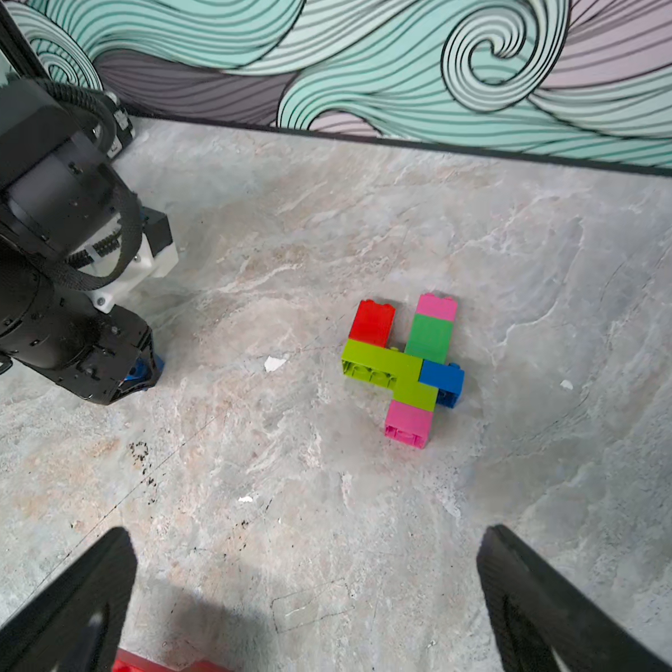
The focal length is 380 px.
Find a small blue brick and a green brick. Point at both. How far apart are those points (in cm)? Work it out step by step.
Small blue brick: at (442, 376), depth ≈ 30.2 cm
Green brick: at (431, 332), depth ≈ 32.2 cm
Offset in the image plane ≈ 3.3 cm
Depth offset = 32.2 − 30.2 = 2.0 cm
Straight-line distance = √(offset in the image plane² + depth offset²) = √(3.3² + 2.0²) = 3.9 cm
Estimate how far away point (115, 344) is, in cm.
28.7
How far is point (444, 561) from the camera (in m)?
0.27
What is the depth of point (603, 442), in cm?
29.3
